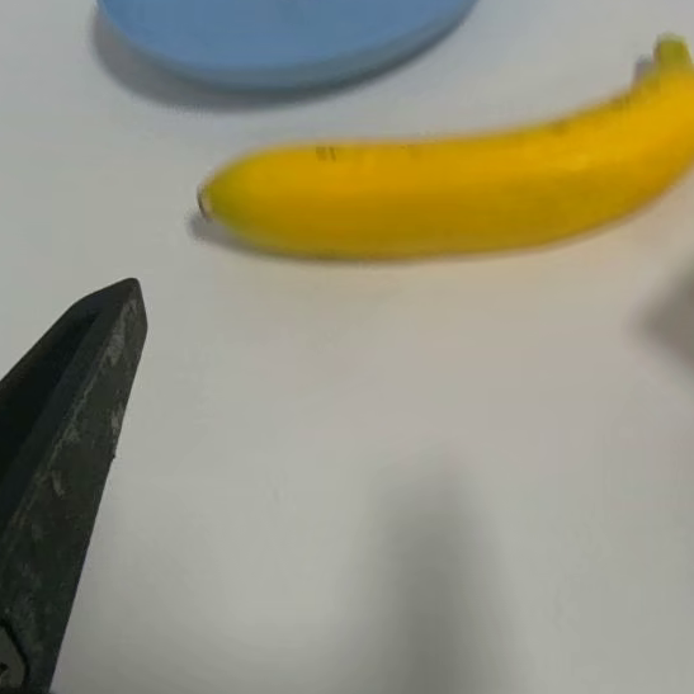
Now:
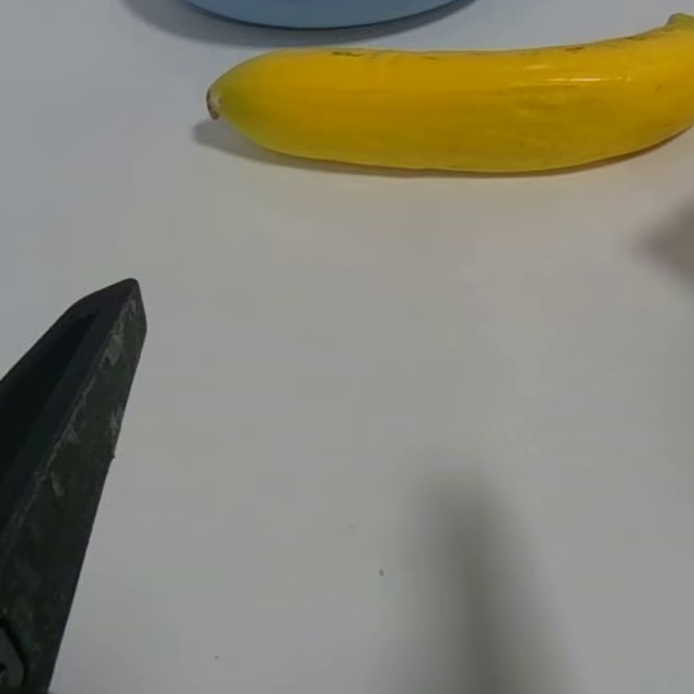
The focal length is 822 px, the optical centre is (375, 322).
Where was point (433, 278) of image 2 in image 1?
[439, 382]
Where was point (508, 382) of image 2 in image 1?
[520, 498]
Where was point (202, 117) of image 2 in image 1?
[193, 212]
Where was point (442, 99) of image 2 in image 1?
[430, 194]
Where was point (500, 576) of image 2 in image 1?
out of view
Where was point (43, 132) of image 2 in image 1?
[41, 236]
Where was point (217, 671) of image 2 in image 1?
out of view
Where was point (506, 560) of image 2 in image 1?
out of view
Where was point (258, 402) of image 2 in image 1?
[285, 540]
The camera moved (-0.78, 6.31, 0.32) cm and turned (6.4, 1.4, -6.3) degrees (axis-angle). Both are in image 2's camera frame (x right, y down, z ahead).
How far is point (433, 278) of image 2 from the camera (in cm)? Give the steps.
Same point in image 1: (439, 382)
Lens distortion: small
With the camera's turn undone = (439, 382) rotated by (-6.4, -1.4, 6.3) degrees = (408, 481)
Parallax in y = 481 - 278 = 203 px
Pixels from centre = 481 - 322 = 159 px
Depth = (focal length · move down - pixels from centre · move ahead) / parallax = (822 · 6.31 - 159 · 0.32) / 203 = (5186.82 - 50.88) / 203 = 5135.94 / 203 = 25.3 cm
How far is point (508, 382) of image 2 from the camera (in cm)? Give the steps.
Same point in image 1: (520, 498)
Lens distortion: small
With the camera's turn undone = (520, 498) rotated by (-6.4, -1.4, 6.3) degrees = (478, 610)
Parallax in y = 610 - 382 = 228 px
Pixels from centre = 610 - 322 = 288 px
Depth = (focal length · move down - pixels from centre · move ahead) / parallax = (822 · 6.31 - 288 · 0.32) / 228 = (5186.82 - 92.16) / 228 = 5094.66 / 228 = 22.3 cm
